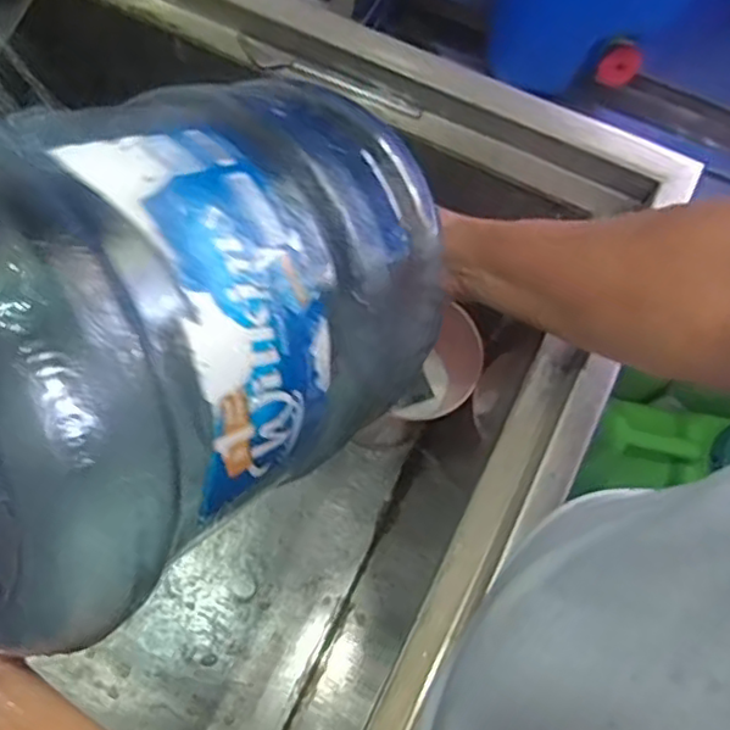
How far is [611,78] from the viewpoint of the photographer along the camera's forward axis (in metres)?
0.92

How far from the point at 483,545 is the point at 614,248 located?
212 mm

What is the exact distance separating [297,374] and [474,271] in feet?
0.82

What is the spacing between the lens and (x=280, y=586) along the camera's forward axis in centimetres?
84.7

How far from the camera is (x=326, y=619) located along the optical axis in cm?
84.1

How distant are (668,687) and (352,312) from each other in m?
0.23

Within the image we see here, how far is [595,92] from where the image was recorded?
976mm

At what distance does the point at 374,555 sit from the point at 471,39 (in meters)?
0.65

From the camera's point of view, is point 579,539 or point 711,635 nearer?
point 711,635

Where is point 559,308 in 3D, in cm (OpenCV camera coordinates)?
(12.2, -3.0, 52.7)

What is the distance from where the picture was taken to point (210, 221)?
333 mm

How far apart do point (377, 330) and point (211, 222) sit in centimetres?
13.4

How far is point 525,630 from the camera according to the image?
15.57 inches

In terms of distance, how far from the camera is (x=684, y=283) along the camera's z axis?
1.496ft

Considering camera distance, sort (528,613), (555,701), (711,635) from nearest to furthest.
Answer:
(711,635)
(555,701)
(528,613)

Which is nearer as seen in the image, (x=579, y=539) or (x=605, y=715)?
(x=605, y=715)

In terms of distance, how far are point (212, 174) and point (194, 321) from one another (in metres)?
0.09

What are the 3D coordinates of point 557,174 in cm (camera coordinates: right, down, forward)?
(14.2, -14.1, 64.8)

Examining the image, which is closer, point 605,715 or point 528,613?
point 605,715

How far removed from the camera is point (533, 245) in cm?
54.1

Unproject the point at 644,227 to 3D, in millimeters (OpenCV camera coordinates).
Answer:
(153, -72, 478)

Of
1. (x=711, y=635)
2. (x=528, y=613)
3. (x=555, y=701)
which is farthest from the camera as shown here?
(x=528, y=613)

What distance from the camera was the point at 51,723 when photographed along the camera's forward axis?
335 millimetres
